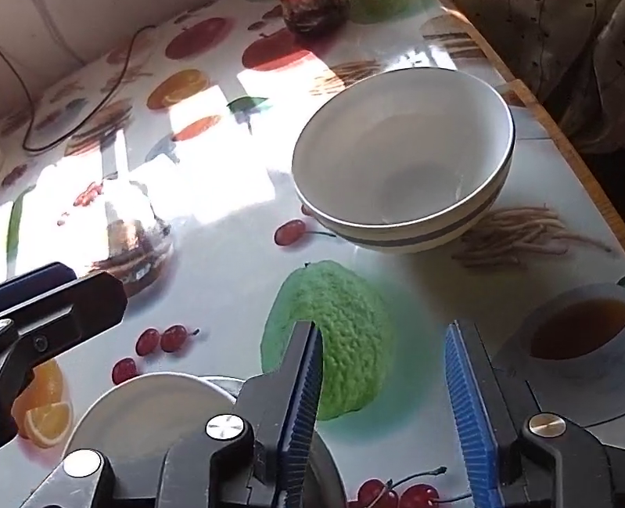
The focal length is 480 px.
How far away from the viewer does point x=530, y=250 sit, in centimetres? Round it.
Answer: ~23 cm
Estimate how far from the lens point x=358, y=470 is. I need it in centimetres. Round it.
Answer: ~21 cm
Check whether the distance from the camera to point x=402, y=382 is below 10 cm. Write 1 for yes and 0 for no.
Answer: 0
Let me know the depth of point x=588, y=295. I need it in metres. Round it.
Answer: ~0.20 m
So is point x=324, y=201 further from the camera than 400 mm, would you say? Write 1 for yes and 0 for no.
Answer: 0
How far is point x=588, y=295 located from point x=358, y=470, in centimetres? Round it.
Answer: ~14 cm
